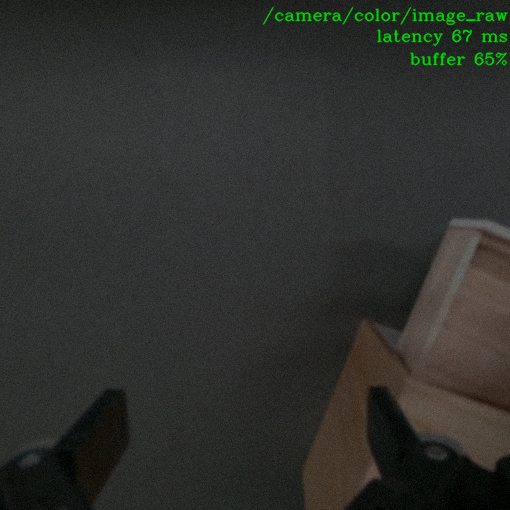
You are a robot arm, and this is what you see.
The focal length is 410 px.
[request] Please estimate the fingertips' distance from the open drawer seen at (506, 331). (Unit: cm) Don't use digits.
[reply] forty centimetres
